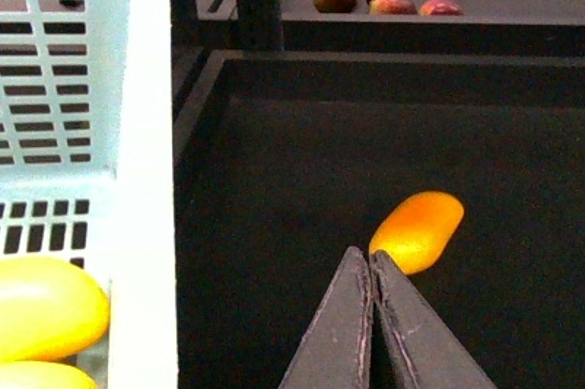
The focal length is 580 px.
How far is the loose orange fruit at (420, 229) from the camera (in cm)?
61.6
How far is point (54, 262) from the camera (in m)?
0.305
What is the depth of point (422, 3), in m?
1.004
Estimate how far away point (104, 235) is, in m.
0.365
